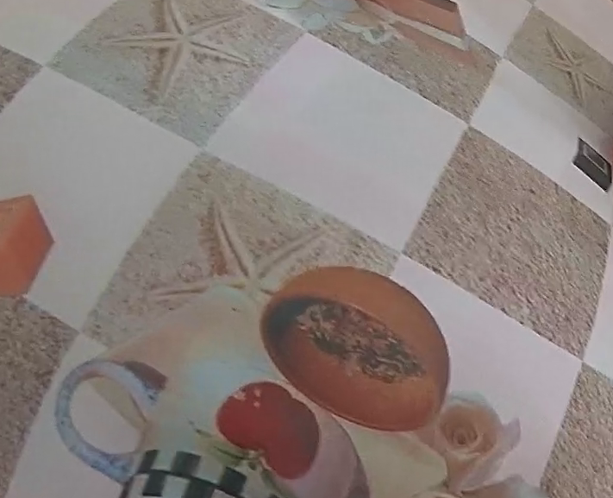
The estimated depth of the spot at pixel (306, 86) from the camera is 0.167 m.
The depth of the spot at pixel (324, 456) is 0.121 m.
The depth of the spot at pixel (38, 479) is 0.106 m.
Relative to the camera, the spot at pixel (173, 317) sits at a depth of 0.129 m.
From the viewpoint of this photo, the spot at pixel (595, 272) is 0.161 m away.
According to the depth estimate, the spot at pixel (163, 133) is 0.150 m from the camera.
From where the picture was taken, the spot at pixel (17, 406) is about 0.112 m away.
